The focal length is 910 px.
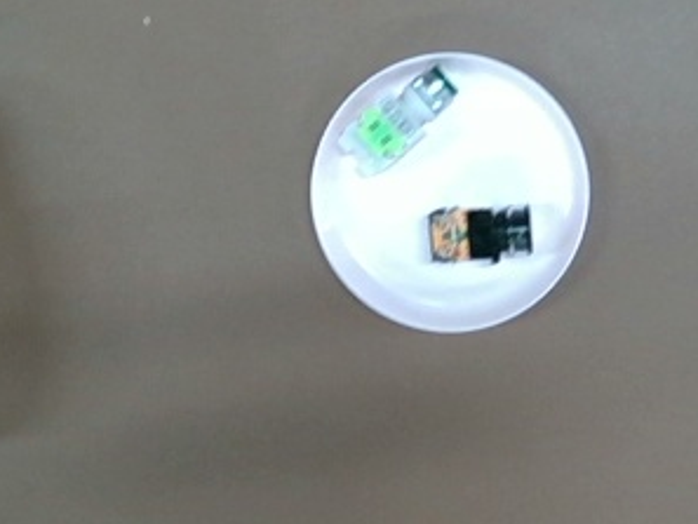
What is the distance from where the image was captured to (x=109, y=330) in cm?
67.6

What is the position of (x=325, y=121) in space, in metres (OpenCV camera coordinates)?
(-0.014, -0.096, 0.629)

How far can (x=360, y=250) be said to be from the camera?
2.072ft

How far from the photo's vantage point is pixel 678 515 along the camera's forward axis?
61.8 cm

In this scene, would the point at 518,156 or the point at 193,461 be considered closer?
the point at 518,156

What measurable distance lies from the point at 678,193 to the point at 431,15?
0.205 metres

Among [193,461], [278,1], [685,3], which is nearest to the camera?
[685,3]

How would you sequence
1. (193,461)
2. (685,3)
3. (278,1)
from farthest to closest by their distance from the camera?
1. (193,461)
2. (278,1)
3. (685,3)

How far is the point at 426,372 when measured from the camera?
25.12 inches

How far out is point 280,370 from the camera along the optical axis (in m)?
0.657

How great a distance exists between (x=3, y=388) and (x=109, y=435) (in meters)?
0.083

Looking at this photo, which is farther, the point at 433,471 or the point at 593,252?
the point at 433,471

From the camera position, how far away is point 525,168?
1.987 ft

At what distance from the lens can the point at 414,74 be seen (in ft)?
1.981

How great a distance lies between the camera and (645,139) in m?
0.591

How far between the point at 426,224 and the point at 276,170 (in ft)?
0.360

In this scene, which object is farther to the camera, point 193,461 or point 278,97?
point 193,461

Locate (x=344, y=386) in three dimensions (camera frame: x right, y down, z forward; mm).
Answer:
(-1, 88, 650)

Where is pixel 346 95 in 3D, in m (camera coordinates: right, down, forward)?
(0.000, -0.113, 0.624)

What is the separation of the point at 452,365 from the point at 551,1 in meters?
0.257

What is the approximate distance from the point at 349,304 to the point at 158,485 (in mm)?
195

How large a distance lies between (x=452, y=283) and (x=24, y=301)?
30.5 centimetres

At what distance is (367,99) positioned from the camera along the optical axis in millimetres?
609
